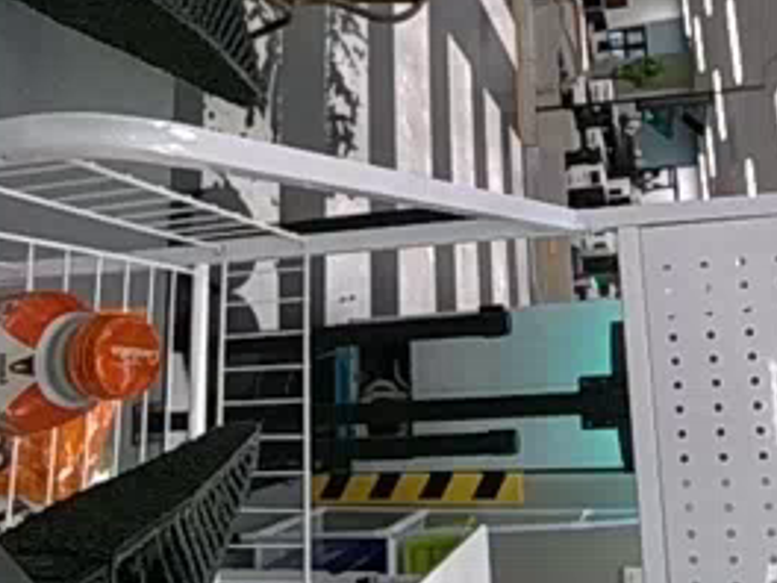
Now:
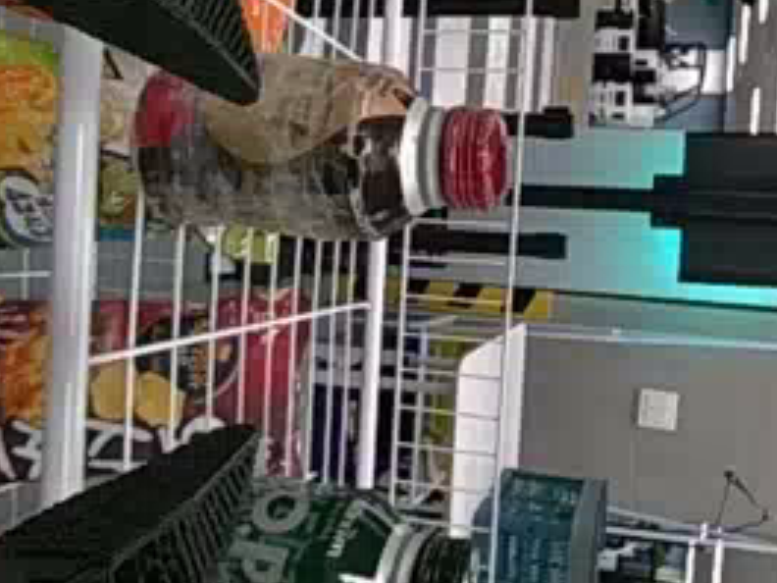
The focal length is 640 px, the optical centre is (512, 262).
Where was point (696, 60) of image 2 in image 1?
[668, 180]
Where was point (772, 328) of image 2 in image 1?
hidden
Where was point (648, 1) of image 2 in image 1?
[613, 135]
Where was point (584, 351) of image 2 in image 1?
[561, 533]
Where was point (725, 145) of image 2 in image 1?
hidden
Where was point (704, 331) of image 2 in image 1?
hidden
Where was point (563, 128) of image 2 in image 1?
[499, 324]
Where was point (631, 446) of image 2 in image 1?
out of view
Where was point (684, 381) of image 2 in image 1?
hidden
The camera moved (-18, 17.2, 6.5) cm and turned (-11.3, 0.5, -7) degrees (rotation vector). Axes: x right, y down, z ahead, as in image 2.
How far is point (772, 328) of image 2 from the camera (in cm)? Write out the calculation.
Match in image 1: hidden, so can't triangulate
Estimated depth ~ 198.6 cm
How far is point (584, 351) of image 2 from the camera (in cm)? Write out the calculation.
Match in image 1: (561, 533)
Lens distortion: small
Corrected for the turn = (561, 533) rotated by (11.3, -0.5, 7) degrees = (529, 397)
Shift in x = 529 - 584 = -55 px
Pixels from centre = 529 - 512 = 17 px
Depth = (focal length * move right - pixels from centre * move ahead) / shift = (640 * (-18) - 17 * 6.5) / (-55) = (-11520 - 110.5) / (-55) = -11630.5 / (-55) = 211.5 cm
